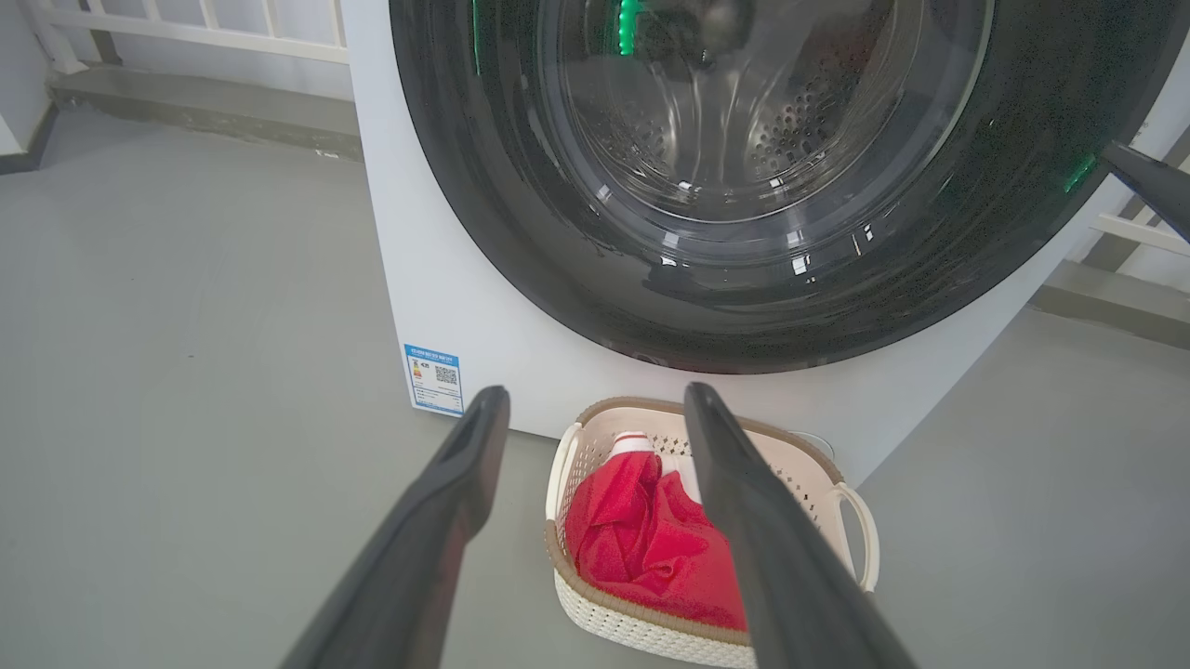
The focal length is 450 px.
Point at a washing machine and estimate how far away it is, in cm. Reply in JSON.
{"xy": [754, 196], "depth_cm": 39.3}
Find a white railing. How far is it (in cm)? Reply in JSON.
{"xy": [154, 29], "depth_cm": 112.0}
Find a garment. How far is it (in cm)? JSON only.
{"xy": [646, 546], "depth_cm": 41.9}
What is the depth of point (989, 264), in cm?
31.9
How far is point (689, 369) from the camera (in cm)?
43.0
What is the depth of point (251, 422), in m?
0.57
